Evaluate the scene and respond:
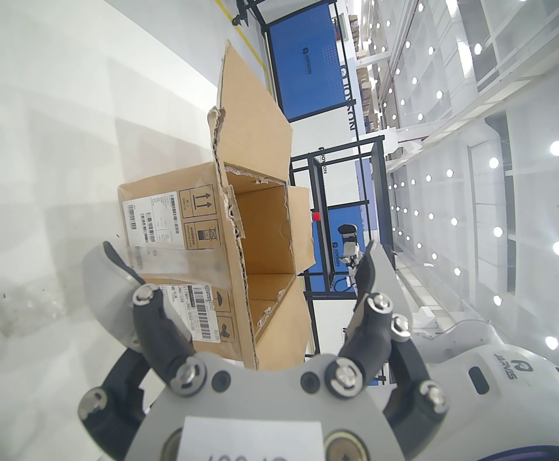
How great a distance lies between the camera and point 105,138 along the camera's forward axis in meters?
0.264

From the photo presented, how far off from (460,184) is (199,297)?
584.2 cm

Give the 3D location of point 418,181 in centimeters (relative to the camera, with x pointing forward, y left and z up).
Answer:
(539.8, -400.4, 139.5)

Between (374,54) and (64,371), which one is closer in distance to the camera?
(64,371)

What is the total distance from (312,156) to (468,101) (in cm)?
440.7

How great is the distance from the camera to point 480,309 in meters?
4.017

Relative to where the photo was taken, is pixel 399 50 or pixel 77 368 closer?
pixel 77 368

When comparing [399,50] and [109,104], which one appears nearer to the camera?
[109,104]

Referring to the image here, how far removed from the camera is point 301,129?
9.989 ft

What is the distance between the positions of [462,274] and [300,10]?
5.857 meters

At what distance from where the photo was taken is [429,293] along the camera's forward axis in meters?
5.157

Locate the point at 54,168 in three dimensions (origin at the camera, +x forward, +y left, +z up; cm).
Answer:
(21.0, 22.9, 7.1)

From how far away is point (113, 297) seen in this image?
0.254ft

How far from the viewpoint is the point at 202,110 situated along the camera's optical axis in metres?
0.469

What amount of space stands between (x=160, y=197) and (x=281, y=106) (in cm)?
345.6

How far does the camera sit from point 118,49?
0.283m

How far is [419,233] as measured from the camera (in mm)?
5584

